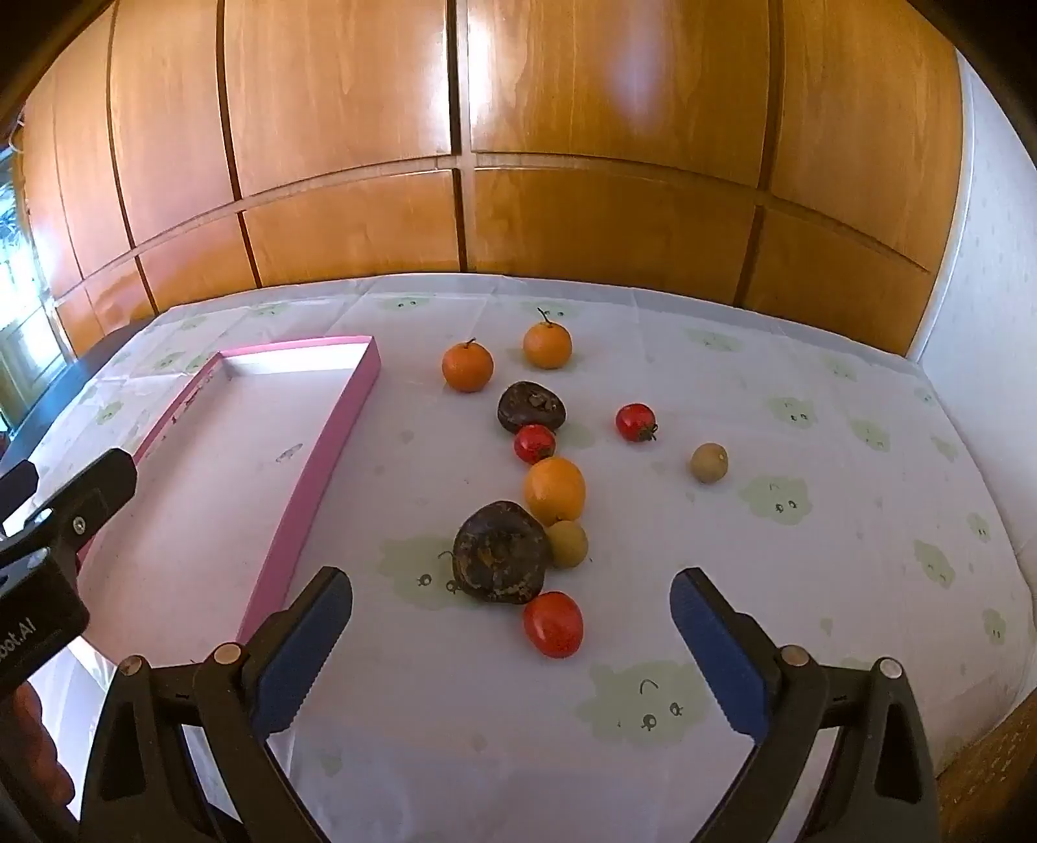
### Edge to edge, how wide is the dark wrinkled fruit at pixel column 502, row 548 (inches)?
1.8 inches.

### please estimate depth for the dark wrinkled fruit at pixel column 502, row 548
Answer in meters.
0.185 meters.

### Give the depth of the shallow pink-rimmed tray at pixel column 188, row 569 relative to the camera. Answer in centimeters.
18.6 centimeters.

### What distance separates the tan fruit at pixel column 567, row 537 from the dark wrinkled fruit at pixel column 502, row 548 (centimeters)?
3.5 centimeters.

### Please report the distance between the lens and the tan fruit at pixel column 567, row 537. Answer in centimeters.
19.7 centimeters.

